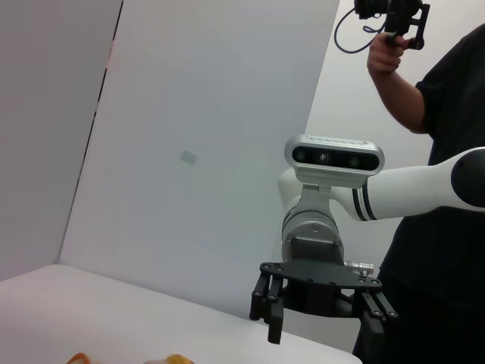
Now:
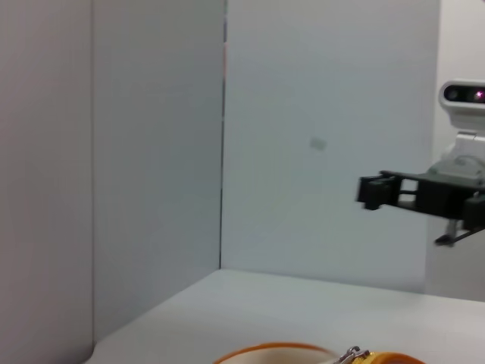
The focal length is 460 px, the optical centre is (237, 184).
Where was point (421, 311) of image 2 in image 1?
[247, 339]
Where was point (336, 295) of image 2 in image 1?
[171, 311]
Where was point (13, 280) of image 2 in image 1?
out of view
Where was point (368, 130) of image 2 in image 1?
[239, 156]
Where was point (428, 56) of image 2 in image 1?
[305, 103]
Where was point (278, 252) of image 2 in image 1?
[124, 257]
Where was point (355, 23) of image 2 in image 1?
[249, 52]
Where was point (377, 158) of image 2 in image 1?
[241, 184]
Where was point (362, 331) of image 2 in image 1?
[186, 352]
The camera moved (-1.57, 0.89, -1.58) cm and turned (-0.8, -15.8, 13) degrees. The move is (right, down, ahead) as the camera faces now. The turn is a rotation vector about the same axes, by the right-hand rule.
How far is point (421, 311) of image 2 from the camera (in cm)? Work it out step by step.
Match in image 1: (247, 339)
Lens distortion: small
Without the rotation = (247, 339) rotated by (0.8, 15.8, -13) degrees = (413, 319)
Disparity in x = 413 - 421 = -8 px, too small to triangulate
Estimated depth ~ 76.0 cm
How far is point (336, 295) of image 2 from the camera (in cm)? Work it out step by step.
Match in image 1: (171, 311)
Lens distortion: small
Without the rotation = (171, 311) rotated by (0.8, 15.8, -13) degrees = (327, 302)
Disparity in x = 327 - 336 = -9 px, too small to triangulate
Estimated depth ~ 83.0 cm
